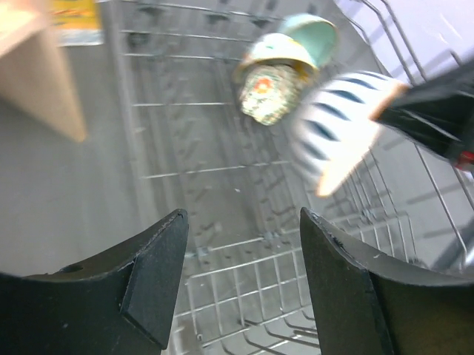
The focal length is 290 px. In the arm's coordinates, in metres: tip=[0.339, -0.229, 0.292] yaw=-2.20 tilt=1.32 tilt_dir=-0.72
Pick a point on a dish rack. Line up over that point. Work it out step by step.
Dish rack: pixel (206, 160)
Where the gripper would land: (180, 274)
Error right in the picture ≈ 0.025 m
Error up in the picture ≈ 0.169 m
Picture right, in the arm's axes = (cos(yaw), sin(yaw)) = (cos(-2.20), sin(-2.20)) = (-0.589, -0.808)
Picture up, in the arm's axes = (-sin(yaw), cos(yaw)) = (0.808, -0.589)
Move = error right × picture right + error up × picture up = 0.025 × (-0.589, -0.808) + 0.169 × (0.808, -0.589) = (0.122, -0.120) m
Goal = tip + move = (0.339, -0.229) + (0.122, -0.120) = (0.461, -0.349) m
Distance to move = √(0.122² + (-0.120)²) = 0.171 m
Already lined up (within 0.02 m)? 0.171 ≥ 0.02, so no
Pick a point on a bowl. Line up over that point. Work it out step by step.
Bowl: pixel (309, 29)
Where the gripper would land: (180, 274)
Error right in the picture ≈ 0.162 m
Error up in the picture ≈ 0.375 m
Picture right, in the arm's axes = (cos(yaw), sin(yaw)) = (cos(-2.20), sin(-2.20)) = (-0.589, -0.808)
Picture up, in the arm's axes = (-sin(yaw), cos(yaw)) = (0.808, -0.589)
Move = error right × picture right + error up × picture up = 0.162 × (-0.589, -0.808) + 0.375 × (0.808, -0.589) = (0.208, -0.352) m
Goal = tip + move = (0.339, -0.229) + (0.208, -0.352) = (0.547, -0.581) m
Distance to move = √(0.208² + (-0.352)²) = 0.409 m
Already lined up (within 0.02 m)? 0.409 ≥ 0.02, so no
